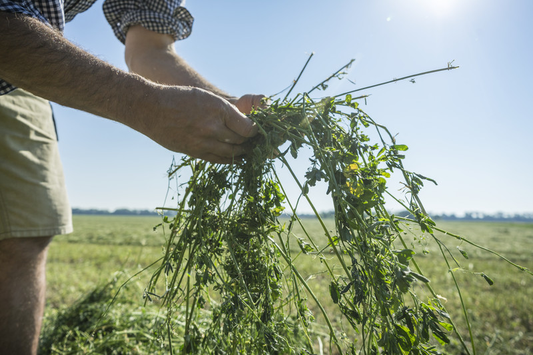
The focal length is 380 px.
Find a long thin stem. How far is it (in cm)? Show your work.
Pixel: (397, 79)
Endpoints: (333, 96), (457, 66)
Apparent size = √((457 - 333)² + (96 - 66)²) = 128 px
Actual size ≈ 17.0 cm
Distance from the camera = focal length × actual size / apparent size = 380 × 17.0 / 128 = 50.5 cm
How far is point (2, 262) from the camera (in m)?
0.761
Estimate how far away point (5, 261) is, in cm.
76.3
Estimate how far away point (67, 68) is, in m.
0.538
